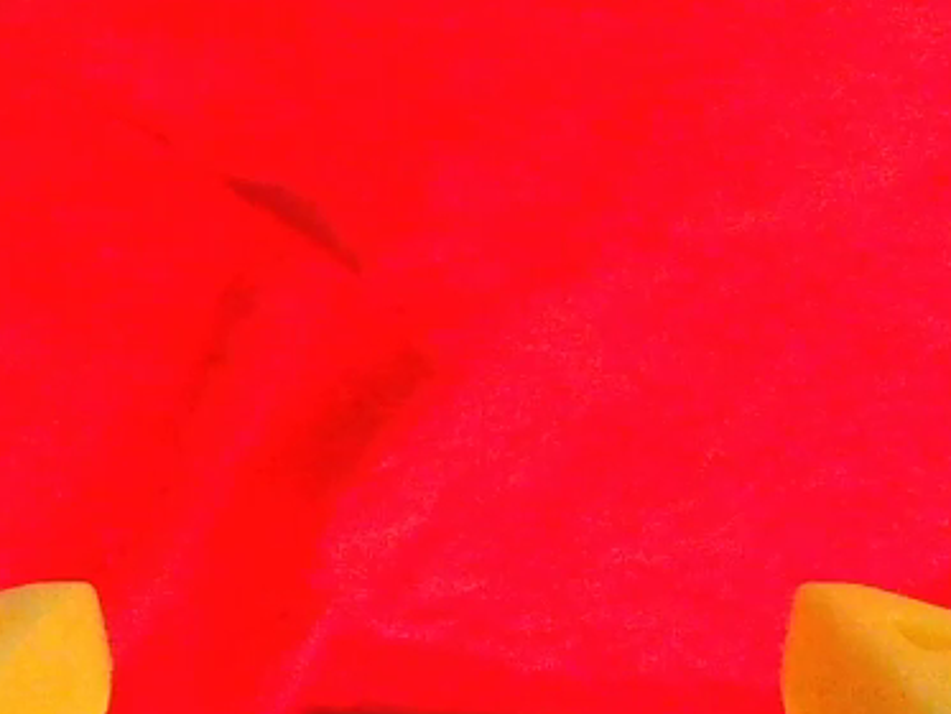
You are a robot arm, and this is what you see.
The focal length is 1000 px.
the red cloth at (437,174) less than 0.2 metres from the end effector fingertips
yes
